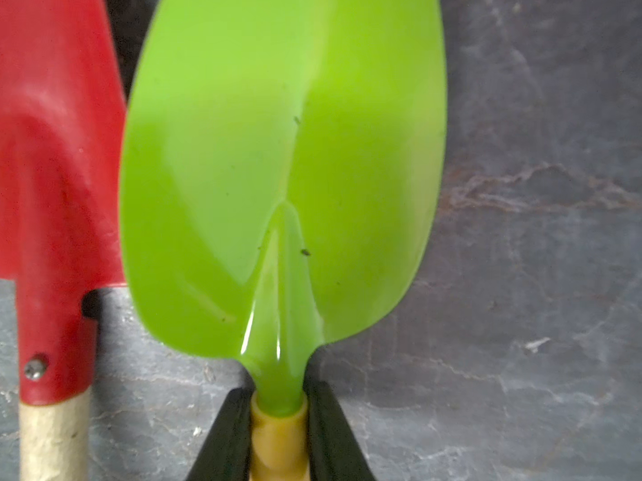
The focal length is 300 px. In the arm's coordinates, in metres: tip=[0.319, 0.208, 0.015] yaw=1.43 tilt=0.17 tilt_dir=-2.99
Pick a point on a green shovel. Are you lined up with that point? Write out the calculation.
Green shovel: pixel (274, 142)
Spot straight below the gripper: (281, 414)
Error right in the image ≈ -0.003 m
Error up in the image ≈ 0.076 m
Image right, in the arm's axes = (cos(yaw), sin(yaw)) = (cos(1.43), sin(1.43)) = (0.140, 0.990)
Image up, in the arm's axes = (-sin(yaw), cos(yaw)) = (-0.990, 0.140)
Move = error right · image right + error up · image up = -0.003 · (0.140, 0.990) + 0.076 · (-0.990, 0.140) = (-0.076, 0.008) m
Goal = tip + move = (0.319, 0.208) + (-0.076, 0.008) = (0.243, 0.216) m
Length of the move = √((-0.076)² + 0.008²) = 0.076 m
Lined up (within 0.02 m)? 0.076 ≥ 0.02, so no
